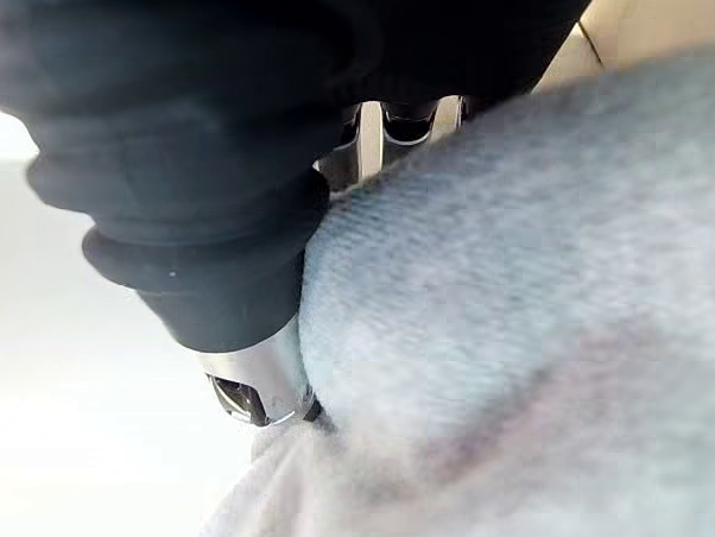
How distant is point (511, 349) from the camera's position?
0.185ft

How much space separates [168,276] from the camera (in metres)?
0.052

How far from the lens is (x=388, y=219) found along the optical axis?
65 millimetres

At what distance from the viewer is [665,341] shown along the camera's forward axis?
4.6 centimetres

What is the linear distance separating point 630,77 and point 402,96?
0.106 ft

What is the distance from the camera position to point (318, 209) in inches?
2.38

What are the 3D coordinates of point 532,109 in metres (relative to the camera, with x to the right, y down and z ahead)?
(0.027, -0.025, 0.058)

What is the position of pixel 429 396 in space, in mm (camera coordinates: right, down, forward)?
(12, 22, 60)

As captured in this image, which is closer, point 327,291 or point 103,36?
point 103,36

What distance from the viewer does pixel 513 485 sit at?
48mm

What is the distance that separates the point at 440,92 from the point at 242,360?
0.063m

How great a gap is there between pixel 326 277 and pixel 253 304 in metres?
0.014

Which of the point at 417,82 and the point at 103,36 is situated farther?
the point at 417,82

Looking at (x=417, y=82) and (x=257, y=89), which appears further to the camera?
(x=417, y=82)

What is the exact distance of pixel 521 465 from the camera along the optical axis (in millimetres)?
50

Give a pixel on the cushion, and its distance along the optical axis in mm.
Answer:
(507, 314), 57 mm

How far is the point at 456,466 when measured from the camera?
0.058m

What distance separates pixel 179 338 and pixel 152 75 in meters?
0.047
